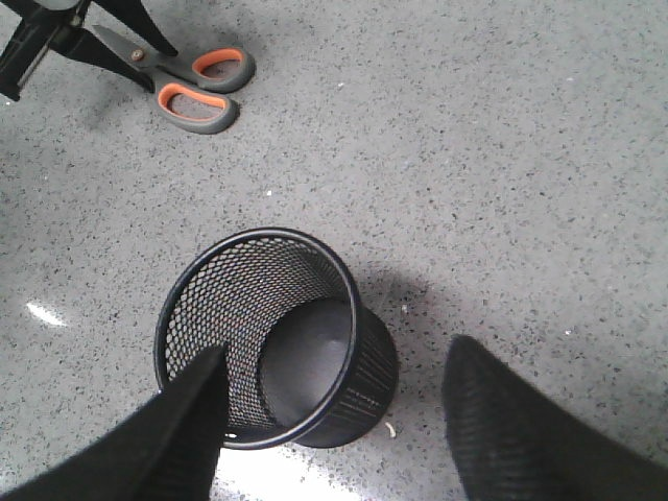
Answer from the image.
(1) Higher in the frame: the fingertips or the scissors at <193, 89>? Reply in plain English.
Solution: In the frame, the scissors at <193, 89> appears higher than the fingertips.
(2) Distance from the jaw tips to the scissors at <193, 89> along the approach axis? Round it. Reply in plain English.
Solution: The approach depth from the fingertips to the scissors at <193, 89> is about 31cm.
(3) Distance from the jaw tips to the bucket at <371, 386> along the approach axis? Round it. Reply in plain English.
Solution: The approach depth from the fingertips to the bucket at <371, 386> is about 9cm.
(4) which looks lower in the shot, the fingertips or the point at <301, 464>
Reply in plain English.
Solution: The point at <301, 464> is lower in the shot.
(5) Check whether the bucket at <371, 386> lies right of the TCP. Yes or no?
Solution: Yes
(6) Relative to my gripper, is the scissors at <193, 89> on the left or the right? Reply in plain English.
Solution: In this image, the scissors at <193, 89> sits on the gripper's left.
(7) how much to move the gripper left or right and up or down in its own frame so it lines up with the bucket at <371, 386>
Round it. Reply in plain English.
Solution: Aligning the claw with the bucket at <371, 386> in the gripper's own frame takes 2cm right and 7cm down.
